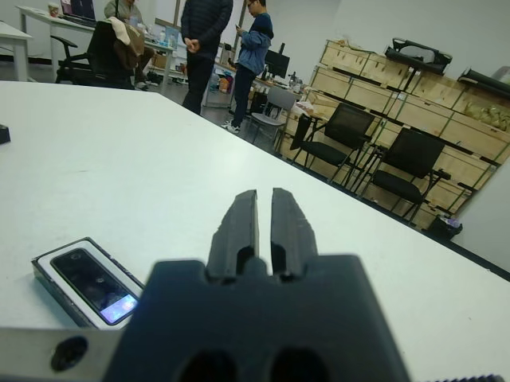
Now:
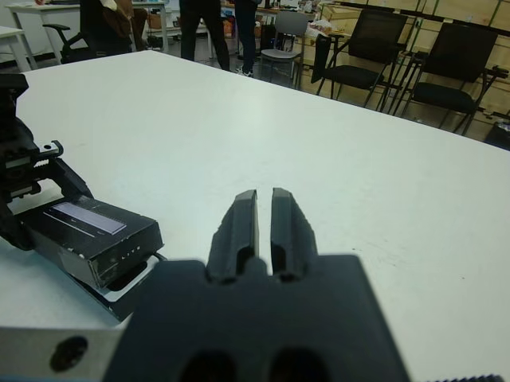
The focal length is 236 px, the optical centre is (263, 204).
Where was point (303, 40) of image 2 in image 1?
[288, 114]
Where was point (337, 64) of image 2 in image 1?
[313, 139]
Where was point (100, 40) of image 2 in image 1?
[104, 64]
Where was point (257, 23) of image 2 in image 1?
[251, 88]
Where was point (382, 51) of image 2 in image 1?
[352, 138]
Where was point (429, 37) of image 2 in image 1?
[390, 135]
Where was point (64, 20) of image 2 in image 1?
[73, 37]
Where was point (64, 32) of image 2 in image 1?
[70, 48]
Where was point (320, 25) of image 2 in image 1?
[304, 106]
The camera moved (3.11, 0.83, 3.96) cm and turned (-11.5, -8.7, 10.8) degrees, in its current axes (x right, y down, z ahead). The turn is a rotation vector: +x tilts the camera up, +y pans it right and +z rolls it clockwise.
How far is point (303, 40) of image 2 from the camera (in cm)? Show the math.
In image 1: (288, 114)
Lens distortion: small
Without the rotation = (288, 114) rotated by (11.5, 8.7, -10.8) degrees = (305, 44)
Disparity in y = 44 − 40 = 4 px, too small to triangulate
Depth ≈ 229.7 cm
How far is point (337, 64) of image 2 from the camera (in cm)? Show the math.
In image 1: (313, 139)
Lens distortion: small
Without the rotation = (313, 139) rotated by (11.5, 8.7, -10.8) degrees = (338, 67)
Disparity in y = 67 − 64 = 3 px, too small to triangulate
Depth ≈ 223.5 cm
